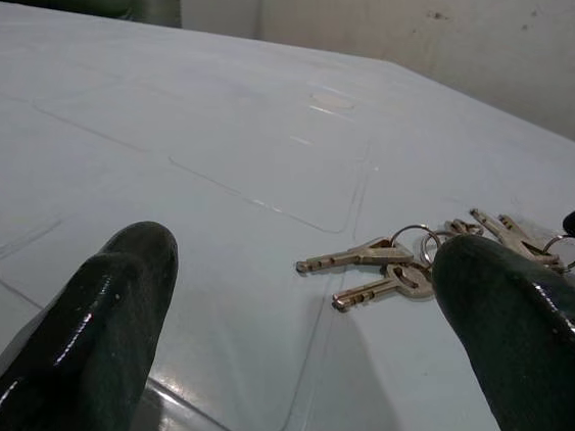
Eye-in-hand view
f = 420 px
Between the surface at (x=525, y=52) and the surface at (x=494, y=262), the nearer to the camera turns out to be the surface at (x=494, y=262).
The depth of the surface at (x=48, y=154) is 207 millimetres.
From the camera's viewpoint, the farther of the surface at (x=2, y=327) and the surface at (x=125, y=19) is the surface at (x=125, y=19).
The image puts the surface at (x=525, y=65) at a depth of 825 millimetres.
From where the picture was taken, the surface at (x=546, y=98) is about 814 millimetres away.
